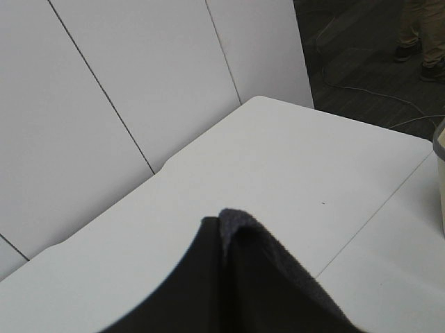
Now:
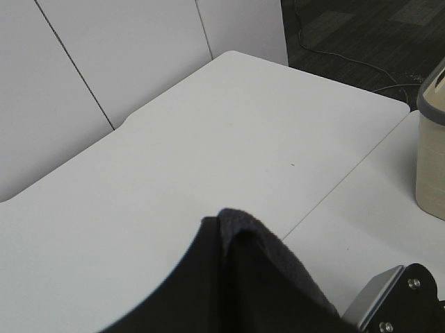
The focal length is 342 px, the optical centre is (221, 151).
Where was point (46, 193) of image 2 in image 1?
[96, 235]
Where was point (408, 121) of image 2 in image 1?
[431, 159]
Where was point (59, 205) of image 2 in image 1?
[108, 245]
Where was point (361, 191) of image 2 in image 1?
[391, 228]
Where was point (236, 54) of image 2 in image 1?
[263, 99]
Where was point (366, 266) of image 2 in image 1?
[398, 300]
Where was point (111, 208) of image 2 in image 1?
[155, 248]
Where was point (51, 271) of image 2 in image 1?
[103, 308]
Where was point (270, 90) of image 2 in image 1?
[296, 132]
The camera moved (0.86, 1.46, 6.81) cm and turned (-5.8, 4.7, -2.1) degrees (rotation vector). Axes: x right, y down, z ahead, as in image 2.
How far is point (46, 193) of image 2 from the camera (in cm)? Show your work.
Same point in image 1: (96, 235)
Lens distortion: small
With the camera's turn undone = (96, 235) rotated by (5.8, -4.7, 2.1) degrees = (63, 196)
Disparity in x = 63 − 46 = 17 px
Pixels from centre = 63 − 221 = -158 px
Depth = (focal length × move right − pixels from centre × move ahead) ÷ disparity = (342 × 0.86 − (-158) × 6.81) ÷ 17 = (294.12 − (-1075.98)) ÷ 17 = 1370.1 ÷ 17 = 80.6 cm
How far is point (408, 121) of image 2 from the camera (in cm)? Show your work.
Same point in image 1: (431, 159)
Lens distortion: small
With the camera's turn undone = (431, 159) rotated by (5.8, -4.7, 2.1) degrees = (395, 132)
Disparity in x = 395 − 408 = -13 px
Pixels from centre = 395 − 221 = 174 px
Depth = (focal length × move right − pixels from centre × move ahead) ÷ disparity = (342 × 0.86 − 174 × 6.81) ÷ (-13) = (294.12 − 1184.94) ÷ (-13) = -890.82 ÷ (-13) = 68.5 cm
